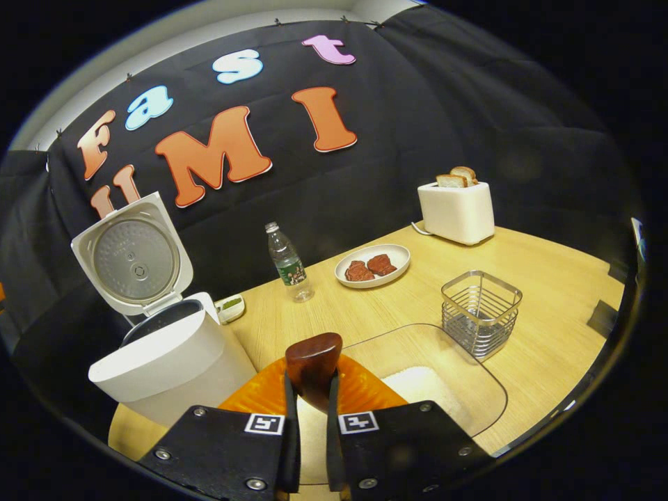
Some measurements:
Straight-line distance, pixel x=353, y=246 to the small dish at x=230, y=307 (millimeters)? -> That's roughly 466 millimeters.
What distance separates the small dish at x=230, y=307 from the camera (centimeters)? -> It's roughly 59.6 centimeters from the lens.
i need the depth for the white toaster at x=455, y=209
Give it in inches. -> About 18.1 inches.
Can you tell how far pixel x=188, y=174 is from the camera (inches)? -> Roughly 22.5 inches.
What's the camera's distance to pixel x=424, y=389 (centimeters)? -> Its depth is about 17.7 centimeters.
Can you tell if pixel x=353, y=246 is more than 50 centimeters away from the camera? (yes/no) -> Yes
